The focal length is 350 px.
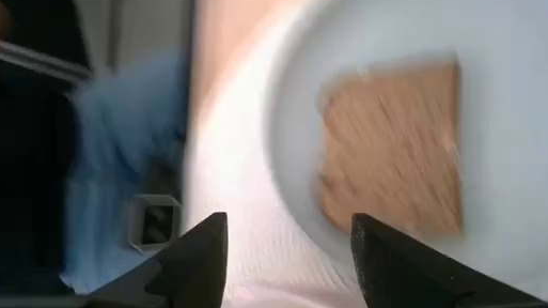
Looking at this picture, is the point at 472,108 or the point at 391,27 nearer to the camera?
the point at 472,108

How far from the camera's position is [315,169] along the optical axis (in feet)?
0.74

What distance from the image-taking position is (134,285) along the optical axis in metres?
0.06

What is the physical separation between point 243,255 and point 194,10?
234mm

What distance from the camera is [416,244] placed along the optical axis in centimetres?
8.2

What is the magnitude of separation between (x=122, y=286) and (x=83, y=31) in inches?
94.44

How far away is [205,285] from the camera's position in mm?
74

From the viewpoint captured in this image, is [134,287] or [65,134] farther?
[65,134]

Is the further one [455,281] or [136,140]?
[136,140]

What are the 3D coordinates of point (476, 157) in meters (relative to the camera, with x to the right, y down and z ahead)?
(0.107, 0.002, 0.185)

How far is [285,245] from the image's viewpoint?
24.3 centimetres

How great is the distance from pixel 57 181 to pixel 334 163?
0.55m

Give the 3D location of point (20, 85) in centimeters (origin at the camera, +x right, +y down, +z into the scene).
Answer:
(-46.2, -12.6, 60.4)

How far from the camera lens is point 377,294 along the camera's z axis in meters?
0.09

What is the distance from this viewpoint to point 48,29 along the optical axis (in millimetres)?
1852

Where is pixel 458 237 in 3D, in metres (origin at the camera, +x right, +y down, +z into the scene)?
(0.094, 0.043, 0.177)

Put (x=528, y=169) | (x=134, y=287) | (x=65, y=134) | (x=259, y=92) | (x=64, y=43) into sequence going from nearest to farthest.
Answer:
(x=134, y=287) → (x=528, y=169) → (x=259, y=92) → (x=65, y=134) → (x=64, y=43)

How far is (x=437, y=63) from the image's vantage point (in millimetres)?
195

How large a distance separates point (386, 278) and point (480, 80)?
0.506 feet

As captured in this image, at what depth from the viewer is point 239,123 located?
28.2 centimetres

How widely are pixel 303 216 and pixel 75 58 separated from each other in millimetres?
2089

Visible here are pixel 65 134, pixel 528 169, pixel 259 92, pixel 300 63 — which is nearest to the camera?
pixel 528 169

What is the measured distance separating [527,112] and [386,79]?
71 millimetres
